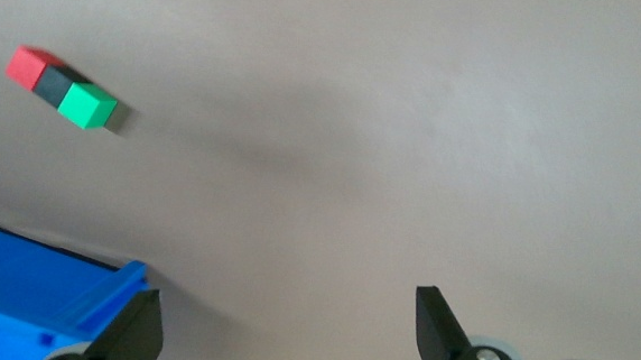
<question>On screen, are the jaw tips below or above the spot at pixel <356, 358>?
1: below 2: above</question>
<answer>2</answer>
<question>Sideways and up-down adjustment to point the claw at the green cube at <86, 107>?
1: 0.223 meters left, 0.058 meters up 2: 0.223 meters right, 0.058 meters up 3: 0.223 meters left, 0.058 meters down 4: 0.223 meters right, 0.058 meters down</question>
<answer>1</answer>
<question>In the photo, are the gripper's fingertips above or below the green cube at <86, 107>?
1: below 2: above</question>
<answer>1</answer>
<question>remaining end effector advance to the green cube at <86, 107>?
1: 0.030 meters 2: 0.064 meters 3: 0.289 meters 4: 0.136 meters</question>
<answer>3</answer>
